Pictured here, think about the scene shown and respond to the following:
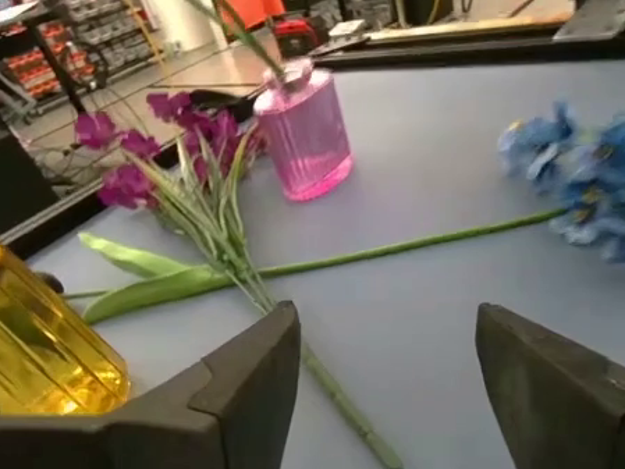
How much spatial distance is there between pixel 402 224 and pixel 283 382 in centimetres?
17.9

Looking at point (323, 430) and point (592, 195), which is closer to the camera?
point (323, 430)

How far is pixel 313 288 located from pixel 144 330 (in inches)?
3.70

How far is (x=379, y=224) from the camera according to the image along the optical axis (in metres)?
0.261

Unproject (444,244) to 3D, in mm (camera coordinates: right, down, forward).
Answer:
(69, 5, 229)

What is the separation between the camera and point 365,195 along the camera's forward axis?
0.292 metres

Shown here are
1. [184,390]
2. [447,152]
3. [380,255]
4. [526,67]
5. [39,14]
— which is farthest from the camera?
[39,14]

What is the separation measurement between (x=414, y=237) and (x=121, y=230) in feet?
0.761

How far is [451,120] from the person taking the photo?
0.345 meters

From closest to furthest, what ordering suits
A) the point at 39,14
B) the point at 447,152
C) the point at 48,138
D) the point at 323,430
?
1. the point at 323,430
2. the point at 447,152
3. the point at 39,14
4. the point at 48,138

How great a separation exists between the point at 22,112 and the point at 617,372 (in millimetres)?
4141

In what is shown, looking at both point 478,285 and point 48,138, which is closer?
point 478,285

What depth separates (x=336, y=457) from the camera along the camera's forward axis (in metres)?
0.155

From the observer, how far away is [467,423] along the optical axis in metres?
0.149

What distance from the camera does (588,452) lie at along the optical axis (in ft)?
0.200

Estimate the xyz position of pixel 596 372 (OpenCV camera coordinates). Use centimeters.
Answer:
(4.4, 2.1, 6.6)

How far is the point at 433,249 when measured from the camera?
0.229 meters

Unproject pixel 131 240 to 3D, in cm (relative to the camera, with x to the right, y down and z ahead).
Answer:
(-13.1, 0.4, 33.9)

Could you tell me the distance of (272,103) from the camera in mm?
293

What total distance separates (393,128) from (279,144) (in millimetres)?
109

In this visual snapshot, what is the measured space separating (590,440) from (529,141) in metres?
0.196

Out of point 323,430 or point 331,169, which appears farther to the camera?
point 331,169

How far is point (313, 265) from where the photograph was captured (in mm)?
244
